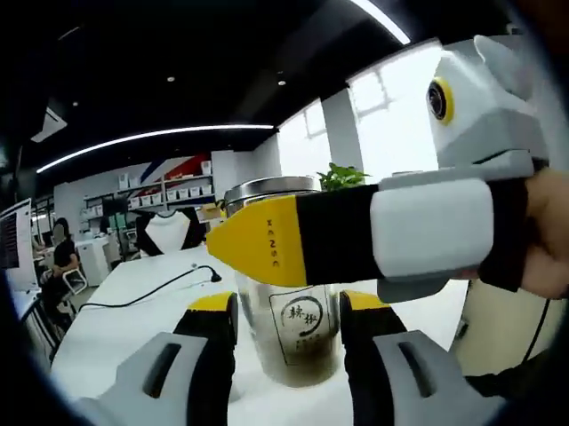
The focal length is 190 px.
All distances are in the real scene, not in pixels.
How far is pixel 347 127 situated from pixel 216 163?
378.0 centimetres

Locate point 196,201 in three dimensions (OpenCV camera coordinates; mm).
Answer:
(-2471, -271, 4516)

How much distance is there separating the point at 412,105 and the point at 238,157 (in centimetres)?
471.1

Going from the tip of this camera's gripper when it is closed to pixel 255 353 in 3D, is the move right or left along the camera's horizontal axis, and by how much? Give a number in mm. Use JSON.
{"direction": "left", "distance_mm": 53}

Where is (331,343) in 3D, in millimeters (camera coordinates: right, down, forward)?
(23, 74, 83)

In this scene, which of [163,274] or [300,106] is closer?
[163,274]

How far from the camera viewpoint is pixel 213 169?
15.955 feet

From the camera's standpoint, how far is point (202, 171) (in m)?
4.63

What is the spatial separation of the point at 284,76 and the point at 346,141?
57.73 inches

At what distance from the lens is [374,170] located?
7.901 ft

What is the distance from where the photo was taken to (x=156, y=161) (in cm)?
410.5

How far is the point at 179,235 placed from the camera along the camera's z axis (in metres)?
1.04

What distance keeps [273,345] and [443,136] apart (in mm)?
150

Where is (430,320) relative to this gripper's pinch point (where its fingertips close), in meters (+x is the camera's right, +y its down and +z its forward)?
(0.244, 0.138, 0.087)

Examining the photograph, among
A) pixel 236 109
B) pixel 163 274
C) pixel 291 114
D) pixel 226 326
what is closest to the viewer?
pixel 226 326

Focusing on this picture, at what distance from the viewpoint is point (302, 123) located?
352.6 centimetres

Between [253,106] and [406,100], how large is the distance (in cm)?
282.5

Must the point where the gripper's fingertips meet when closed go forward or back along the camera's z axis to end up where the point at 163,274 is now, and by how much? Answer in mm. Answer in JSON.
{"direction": "forward", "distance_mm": 469}

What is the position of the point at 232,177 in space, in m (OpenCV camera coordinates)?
(-1.646, -0.949, 5.098)

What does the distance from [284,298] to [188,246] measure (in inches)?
46.59

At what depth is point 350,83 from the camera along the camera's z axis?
2.34 m

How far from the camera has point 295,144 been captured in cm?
385.8

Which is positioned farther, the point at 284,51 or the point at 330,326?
the point at 284,51

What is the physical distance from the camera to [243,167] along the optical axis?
5307 millimetres

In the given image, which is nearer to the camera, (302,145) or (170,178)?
(302,145)

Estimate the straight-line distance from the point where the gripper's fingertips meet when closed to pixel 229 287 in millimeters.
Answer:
431

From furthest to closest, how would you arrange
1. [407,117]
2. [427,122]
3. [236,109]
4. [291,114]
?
[291,114]
[236,109]
[407,117]
[427,122]
